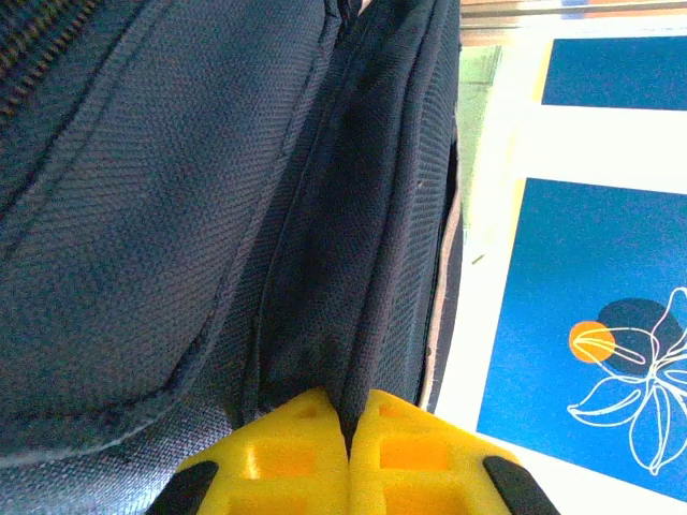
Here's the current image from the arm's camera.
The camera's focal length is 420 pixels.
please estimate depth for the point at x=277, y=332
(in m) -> Maybe 0.102 meters.
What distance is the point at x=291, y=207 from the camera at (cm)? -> Around 10.9 centimeters.
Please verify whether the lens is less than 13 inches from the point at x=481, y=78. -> No
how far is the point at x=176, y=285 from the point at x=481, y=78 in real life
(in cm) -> Around 44.8 centimeters, point to point.
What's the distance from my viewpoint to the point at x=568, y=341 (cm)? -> Somewhere near 63.2 centimeters.
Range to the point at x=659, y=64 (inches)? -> About 22.8 inches.
